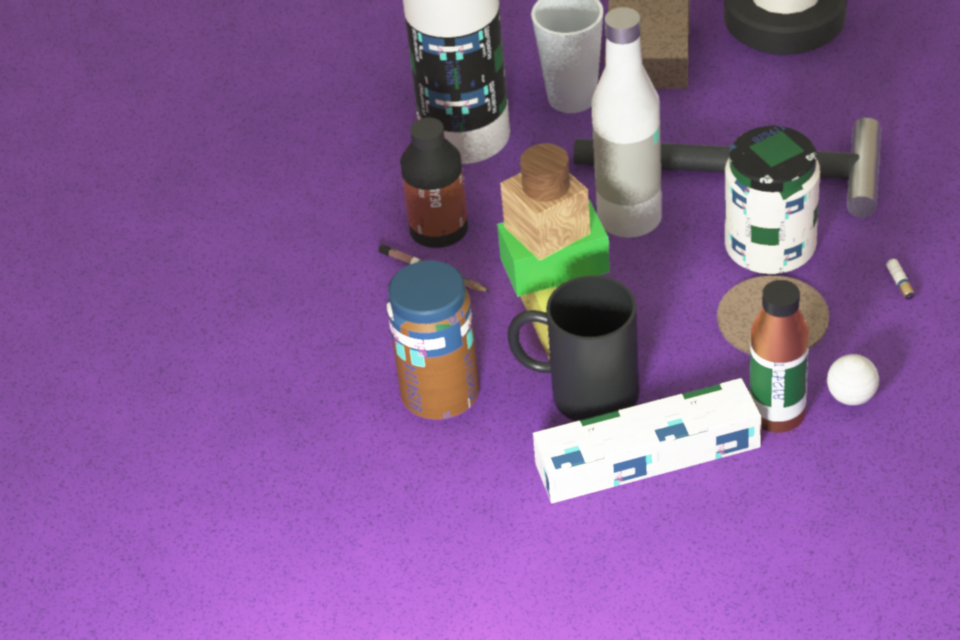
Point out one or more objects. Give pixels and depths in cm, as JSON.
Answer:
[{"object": "jar", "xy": [771, 199], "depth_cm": 190.6}, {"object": "bottle", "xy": [779, 358], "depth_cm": 177.9}]

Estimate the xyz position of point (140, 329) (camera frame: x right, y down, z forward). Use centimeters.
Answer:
(-30.8, 0.9, 198.8)

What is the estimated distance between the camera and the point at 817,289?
195.8cm

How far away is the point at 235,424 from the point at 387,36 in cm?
53.9

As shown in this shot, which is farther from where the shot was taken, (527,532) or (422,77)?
(422,77)

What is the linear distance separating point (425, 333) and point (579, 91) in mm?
429

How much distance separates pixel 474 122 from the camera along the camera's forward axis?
2.08m

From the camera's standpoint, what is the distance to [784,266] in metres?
1.96

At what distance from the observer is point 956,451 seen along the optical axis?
181.5cm

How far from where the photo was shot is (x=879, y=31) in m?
2.21

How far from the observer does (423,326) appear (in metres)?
1.80

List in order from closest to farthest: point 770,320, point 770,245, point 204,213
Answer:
point 770,320 → point 770,245 → point 204,213

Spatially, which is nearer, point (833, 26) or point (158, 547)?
point (158, 547)

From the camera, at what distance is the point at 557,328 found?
1802mm

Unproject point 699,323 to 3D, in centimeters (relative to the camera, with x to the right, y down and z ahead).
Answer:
(19.4, 0.3, 194.0)

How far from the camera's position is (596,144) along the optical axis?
196.6cm

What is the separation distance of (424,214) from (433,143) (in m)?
0.08

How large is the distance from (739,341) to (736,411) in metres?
0.12
